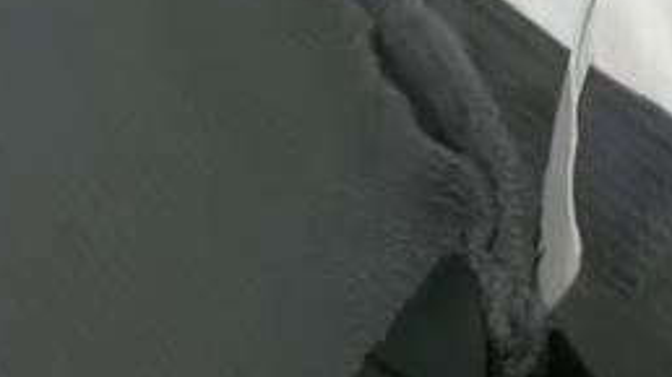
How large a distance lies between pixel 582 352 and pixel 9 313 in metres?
0.159

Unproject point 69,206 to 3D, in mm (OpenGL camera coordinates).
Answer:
(-62, -4, -206)

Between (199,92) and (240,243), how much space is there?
0.128 feet

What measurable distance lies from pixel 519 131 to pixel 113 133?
0.097 metres

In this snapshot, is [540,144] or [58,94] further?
[58,94]

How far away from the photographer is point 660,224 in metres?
0.171

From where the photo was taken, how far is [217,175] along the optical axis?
0.200 m

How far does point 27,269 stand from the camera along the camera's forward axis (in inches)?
8.05

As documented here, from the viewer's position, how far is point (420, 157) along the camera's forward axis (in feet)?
0.604

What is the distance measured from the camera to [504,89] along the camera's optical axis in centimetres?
18.5

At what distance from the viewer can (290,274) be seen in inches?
7.46

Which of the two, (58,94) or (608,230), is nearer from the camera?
(608,230)

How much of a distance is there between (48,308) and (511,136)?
0.111 m

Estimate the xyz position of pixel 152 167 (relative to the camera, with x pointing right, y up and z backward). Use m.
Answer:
(-0.042, 0.005, -0.204)

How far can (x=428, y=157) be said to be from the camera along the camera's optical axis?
183 mm

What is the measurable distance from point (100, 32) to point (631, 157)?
0.133 metres

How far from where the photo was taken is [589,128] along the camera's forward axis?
181 mm

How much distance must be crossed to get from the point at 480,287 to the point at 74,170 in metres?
0.139

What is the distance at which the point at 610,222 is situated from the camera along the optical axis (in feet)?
0.572

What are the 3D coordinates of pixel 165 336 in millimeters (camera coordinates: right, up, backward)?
(-37, -32, -193)
